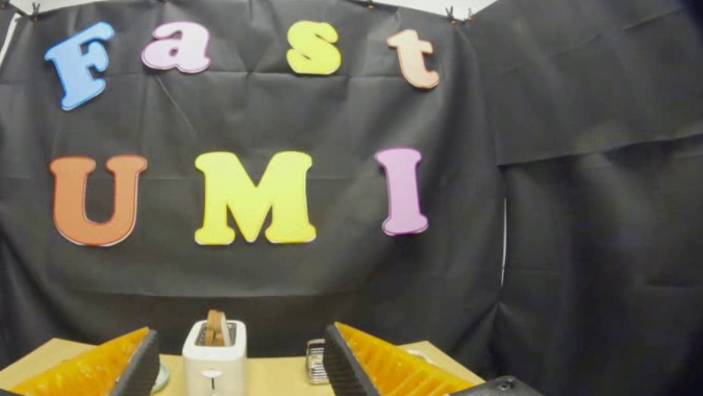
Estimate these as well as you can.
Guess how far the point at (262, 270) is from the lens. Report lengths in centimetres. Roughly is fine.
approx. 91 cm
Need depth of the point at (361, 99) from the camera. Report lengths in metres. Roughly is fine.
approx. 1.09 m
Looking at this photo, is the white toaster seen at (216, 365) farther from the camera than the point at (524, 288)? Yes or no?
no
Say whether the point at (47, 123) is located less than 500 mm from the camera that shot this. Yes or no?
no
